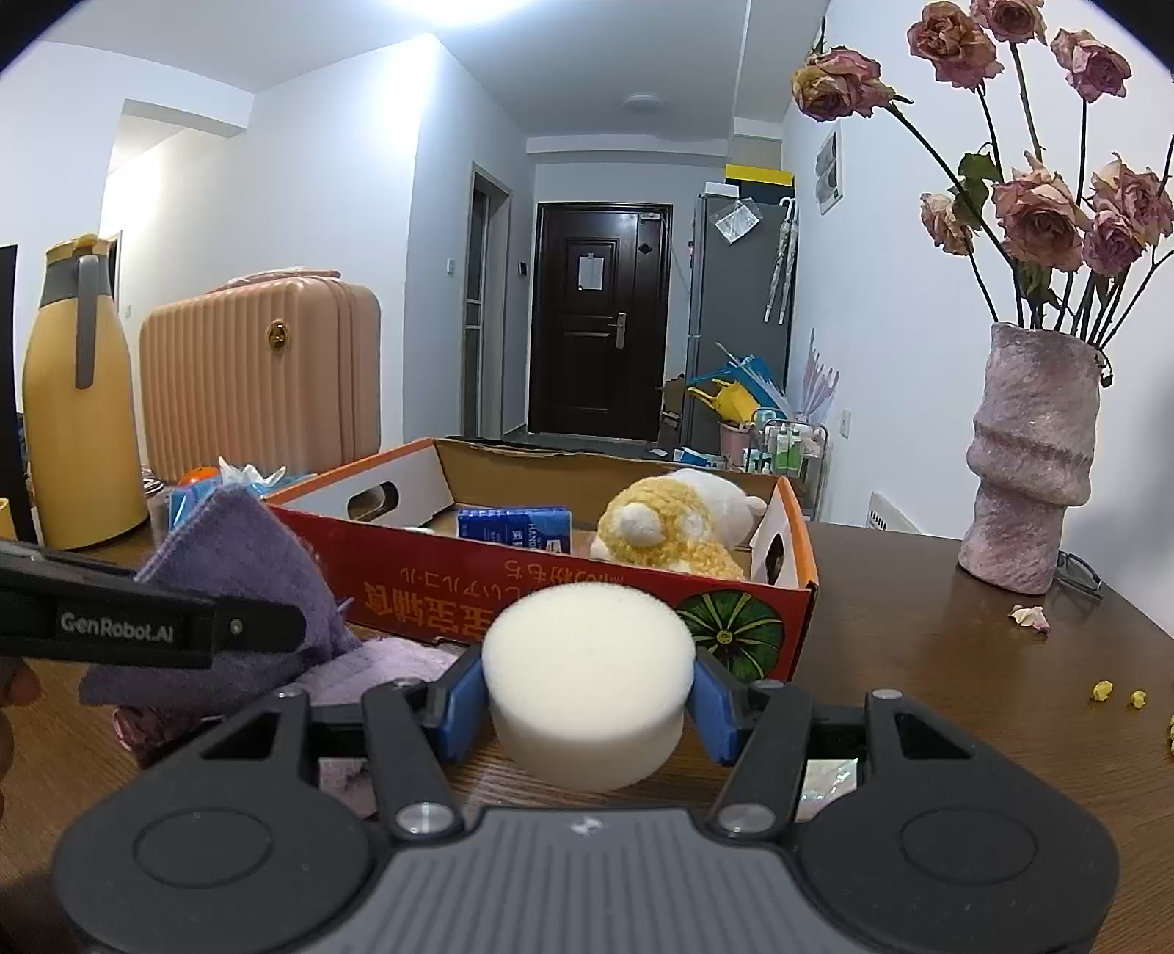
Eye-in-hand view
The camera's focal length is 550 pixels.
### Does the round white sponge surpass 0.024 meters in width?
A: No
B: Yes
B

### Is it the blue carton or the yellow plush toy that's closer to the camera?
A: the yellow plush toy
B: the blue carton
A

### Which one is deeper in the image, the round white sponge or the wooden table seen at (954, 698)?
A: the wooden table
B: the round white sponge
A

